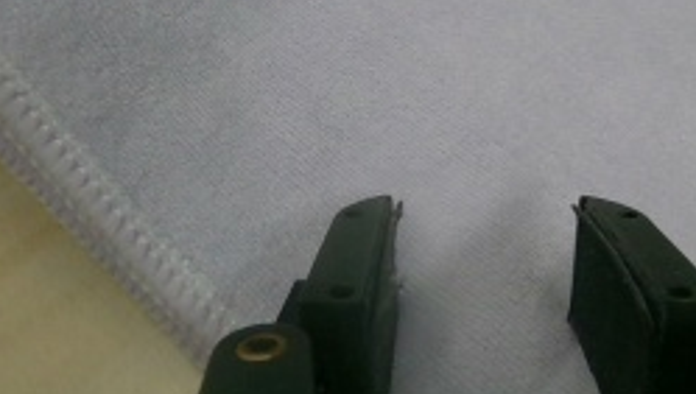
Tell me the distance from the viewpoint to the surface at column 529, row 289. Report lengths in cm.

9.8

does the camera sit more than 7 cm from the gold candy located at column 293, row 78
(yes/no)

not in the image

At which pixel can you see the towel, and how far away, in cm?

column 675, row 43, 14.8 cm

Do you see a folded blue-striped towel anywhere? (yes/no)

no

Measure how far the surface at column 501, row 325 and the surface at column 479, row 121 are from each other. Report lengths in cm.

4.4

